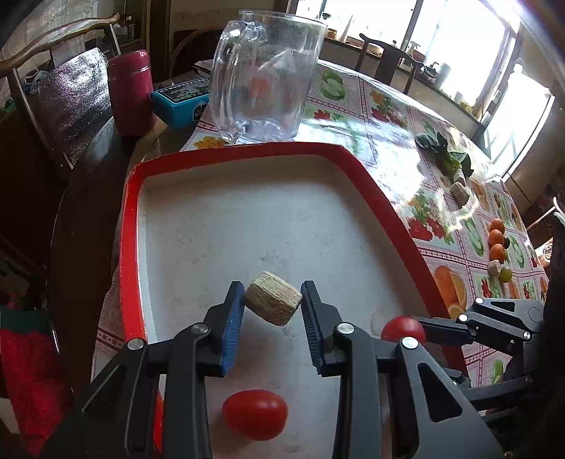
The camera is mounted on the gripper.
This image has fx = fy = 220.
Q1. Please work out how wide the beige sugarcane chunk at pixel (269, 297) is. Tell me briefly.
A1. About 2.7 cm.

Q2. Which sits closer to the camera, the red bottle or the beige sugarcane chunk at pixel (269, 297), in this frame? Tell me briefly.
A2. The beige sugarcane chunk is in front.

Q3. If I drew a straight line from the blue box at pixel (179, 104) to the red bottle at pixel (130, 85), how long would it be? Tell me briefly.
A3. I get 9.6 cm.

